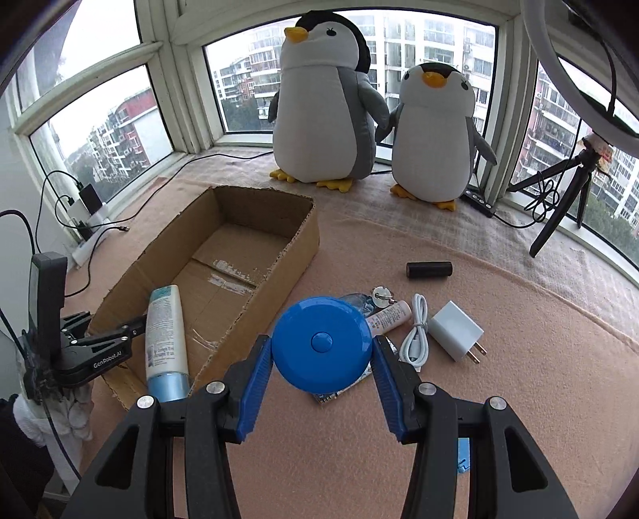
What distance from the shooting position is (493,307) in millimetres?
223

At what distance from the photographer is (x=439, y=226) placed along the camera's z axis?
30.8 cm

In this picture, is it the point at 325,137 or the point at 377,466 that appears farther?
the point at 325,137

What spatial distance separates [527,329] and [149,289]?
17.59 inches

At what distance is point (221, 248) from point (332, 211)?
0.16m

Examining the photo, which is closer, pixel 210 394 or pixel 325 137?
pixel 210 394

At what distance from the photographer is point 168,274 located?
0.900ft

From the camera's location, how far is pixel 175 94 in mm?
420

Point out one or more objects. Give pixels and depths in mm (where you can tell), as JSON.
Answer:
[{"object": "round blue tape measure", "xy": [319, 319], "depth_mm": 115}, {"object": "white cable", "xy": [417, 335]}, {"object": "pink tube", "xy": [389, 317], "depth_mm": 211}, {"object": "white lotion tube", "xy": [165, 335], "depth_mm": 196}, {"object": "cardboard box", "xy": [297, 255], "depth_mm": 232}, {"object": "tripod", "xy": [568, 199]}]

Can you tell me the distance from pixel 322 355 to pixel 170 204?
1.510 feet

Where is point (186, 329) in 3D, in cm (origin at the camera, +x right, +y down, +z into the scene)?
(-14.5, 5.7, 23.4)

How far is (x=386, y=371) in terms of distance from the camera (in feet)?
0.29

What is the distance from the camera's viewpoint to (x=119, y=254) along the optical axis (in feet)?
1.11

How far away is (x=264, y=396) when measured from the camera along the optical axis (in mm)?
194

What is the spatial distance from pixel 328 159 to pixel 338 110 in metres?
0.08

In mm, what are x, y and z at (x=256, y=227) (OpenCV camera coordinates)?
(-85, -66, 318)

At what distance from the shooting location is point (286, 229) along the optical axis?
0.963 feet
